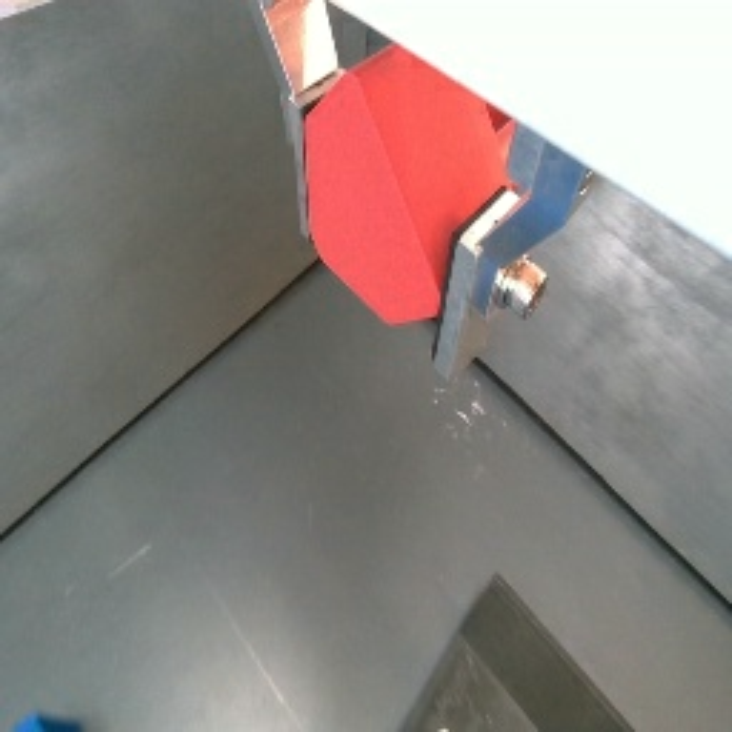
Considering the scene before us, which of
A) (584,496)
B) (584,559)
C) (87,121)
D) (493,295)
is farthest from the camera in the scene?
(584,496)

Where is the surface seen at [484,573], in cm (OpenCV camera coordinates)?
(9.1, 11.0, 31.9)

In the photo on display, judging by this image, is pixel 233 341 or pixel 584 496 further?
pixel 233 341

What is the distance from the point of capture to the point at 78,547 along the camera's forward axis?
305 millimetres

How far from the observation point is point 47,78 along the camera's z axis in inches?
11.55

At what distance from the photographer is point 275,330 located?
39.8cm

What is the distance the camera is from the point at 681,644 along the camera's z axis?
30.9cm

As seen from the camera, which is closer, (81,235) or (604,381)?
(81,235)

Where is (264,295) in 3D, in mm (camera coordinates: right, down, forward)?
(-82, -48, 397)

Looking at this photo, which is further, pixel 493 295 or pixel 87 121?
pixel 87 121

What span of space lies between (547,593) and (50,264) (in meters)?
0.386

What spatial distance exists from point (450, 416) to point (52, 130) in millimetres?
328

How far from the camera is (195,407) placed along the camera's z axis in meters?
0.358

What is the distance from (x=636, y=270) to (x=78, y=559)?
43.2 centimetres

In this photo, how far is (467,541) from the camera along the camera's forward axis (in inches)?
12.94

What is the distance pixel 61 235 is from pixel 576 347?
1.266ft

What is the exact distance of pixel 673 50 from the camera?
0.183 feet

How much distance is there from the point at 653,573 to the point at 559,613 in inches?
3.22

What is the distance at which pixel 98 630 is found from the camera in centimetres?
28.4

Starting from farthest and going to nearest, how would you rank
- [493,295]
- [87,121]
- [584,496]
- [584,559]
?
[584,496] > [584,559] > [87,121] > [493,295]

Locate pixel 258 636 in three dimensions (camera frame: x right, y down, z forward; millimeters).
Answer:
(-64, 131, 291)

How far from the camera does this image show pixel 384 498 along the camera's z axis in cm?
33.8

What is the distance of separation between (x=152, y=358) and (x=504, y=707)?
308 millimetres
